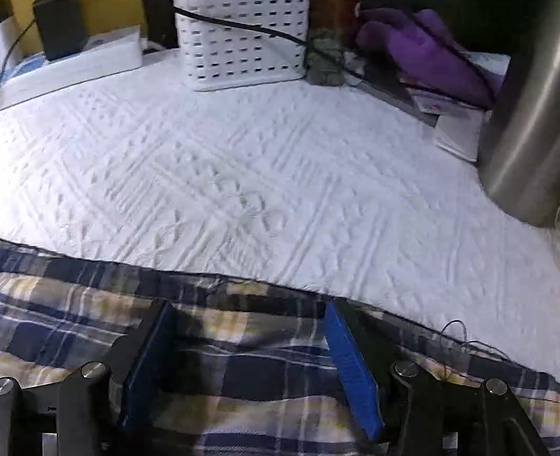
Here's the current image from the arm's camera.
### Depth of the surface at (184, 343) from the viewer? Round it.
Approximately 11 centimeters.

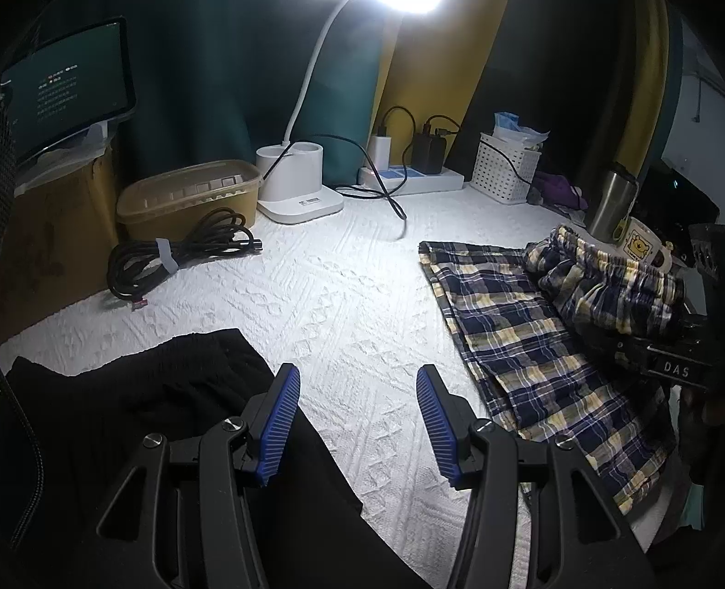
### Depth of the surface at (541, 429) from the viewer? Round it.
Approximately 14 centimeters.

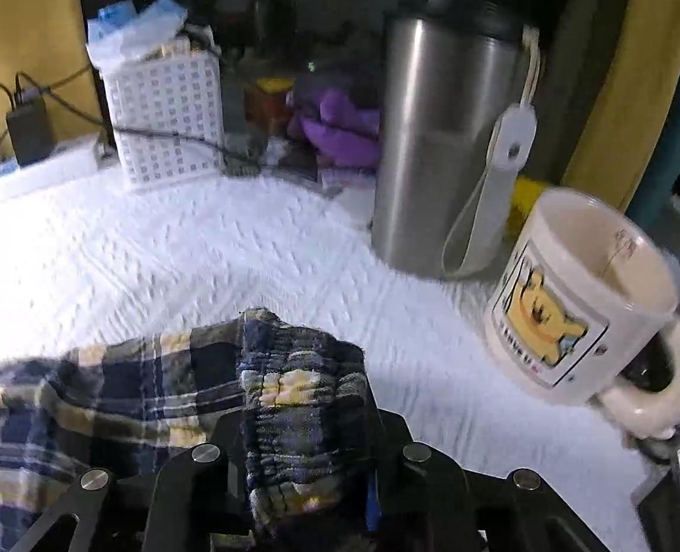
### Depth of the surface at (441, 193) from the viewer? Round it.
Approximately 18 centimeters.

